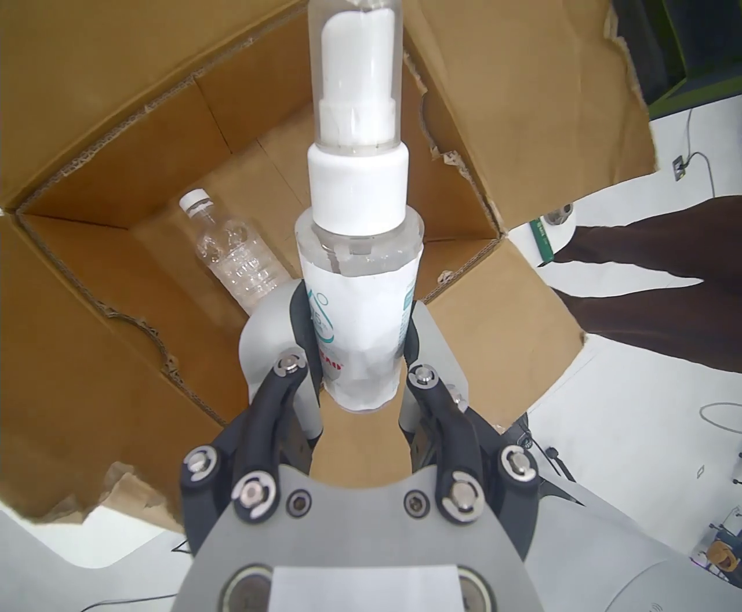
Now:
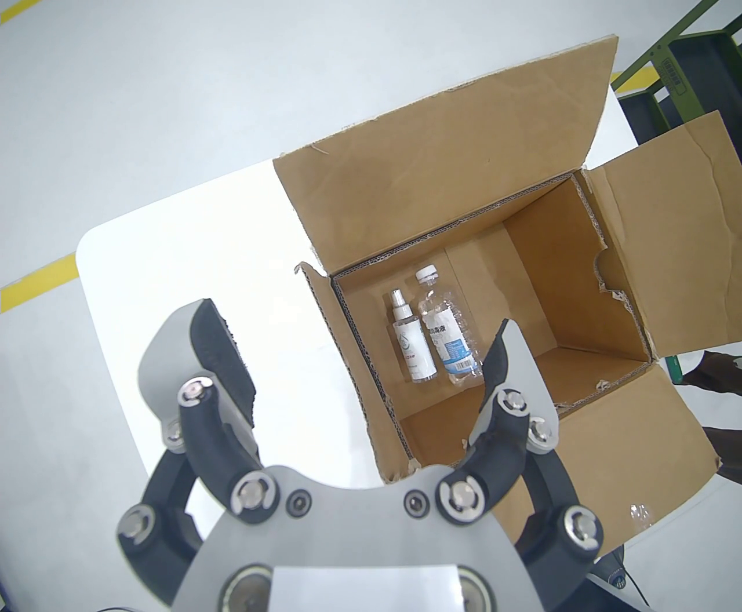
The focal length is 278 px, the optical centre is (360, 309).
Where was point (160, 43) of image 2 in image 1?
out of view
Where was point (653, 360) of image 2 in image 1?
[501, 235]
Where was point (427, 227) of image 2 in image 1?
[134, 92]
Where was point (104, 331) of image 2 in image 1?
out of view
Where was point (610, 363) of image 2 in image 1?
[459, 249]
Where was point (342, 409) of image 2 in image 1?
hidden
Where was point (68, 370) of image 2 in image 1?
out of view
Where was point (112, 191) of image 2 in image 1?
out of view
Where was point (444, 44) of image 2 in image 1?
out of view
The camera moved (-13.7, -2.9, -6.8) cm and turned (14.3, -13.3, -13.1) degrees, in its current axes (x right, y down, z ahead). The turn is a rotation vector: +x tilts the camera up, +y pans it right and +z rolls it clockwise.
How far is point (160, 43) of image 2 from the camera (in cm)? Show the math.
Match in image 1: out of view, so can't triangulate
Estimated depth: about 103.6 cm
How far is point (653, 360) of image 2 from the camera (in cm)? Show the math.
Match in image 1: (501, 235)
Lens distortion: too large to triangulate
Estimated depth: about 28.8 cm
